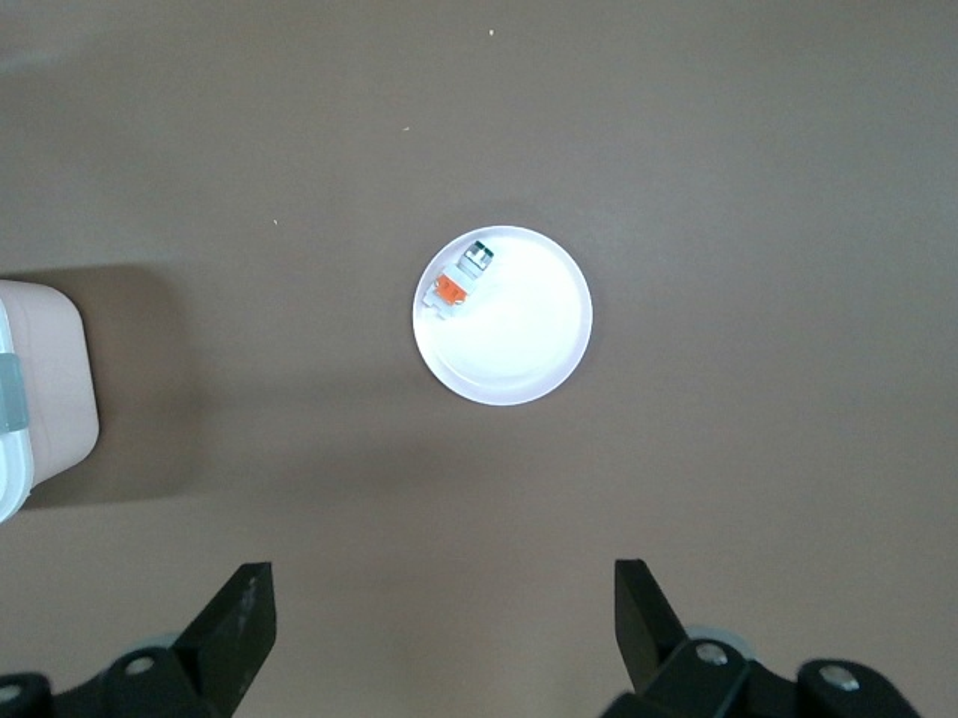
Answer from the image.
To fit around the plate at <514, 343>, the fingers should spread 7.3 inches.
